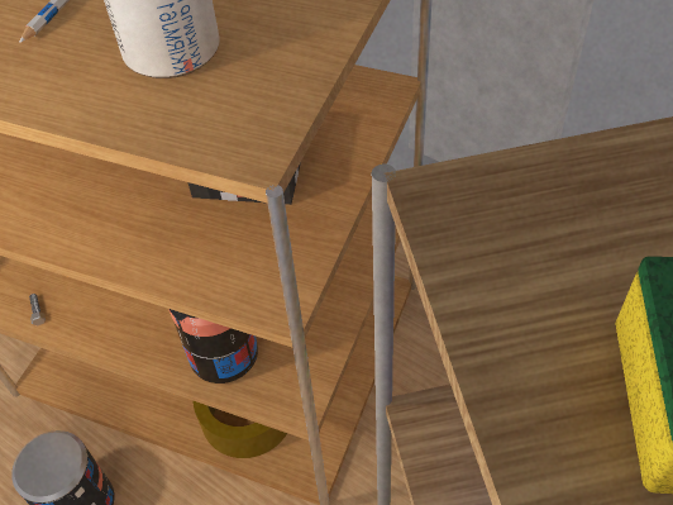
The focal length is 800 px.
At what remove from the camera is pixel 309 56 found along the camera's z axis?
0.526 m

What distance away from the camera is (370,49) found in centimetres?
275.7

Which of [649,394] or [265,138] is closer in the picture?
[649,394]

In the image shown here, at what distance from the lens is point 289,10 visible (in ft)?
1.829

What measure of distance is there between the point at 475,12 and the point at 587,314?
1.791 metres

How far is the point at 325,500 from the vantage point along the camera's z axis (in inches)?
32.41

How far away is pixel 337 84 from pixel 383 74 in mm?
258

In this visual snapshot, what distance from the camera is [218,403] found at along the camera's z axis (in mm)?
737

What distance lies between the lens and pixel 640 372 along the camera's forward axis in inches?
9.65

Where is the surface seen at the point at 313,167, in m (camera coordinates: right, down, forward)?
(-0.020, -0.073, 0.689)

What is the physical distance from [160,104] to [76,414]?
1.784 feet

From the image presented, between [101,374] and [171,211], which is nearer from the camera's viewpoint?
[171,211]

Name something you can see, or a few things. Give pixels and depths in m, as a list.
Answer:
- pencil (58, 1): 0.566 m
- can (63, 484): 0.765 m

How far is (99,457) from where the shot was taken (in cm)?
89.8

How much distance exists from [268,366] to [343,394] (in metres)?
0.184

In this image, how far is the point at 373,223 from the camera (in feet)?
1.139

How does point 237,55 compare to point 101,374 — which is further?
point 101,374

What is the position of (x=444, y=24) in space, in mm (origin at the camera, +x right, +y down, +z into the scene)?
(274, -577, 2032)
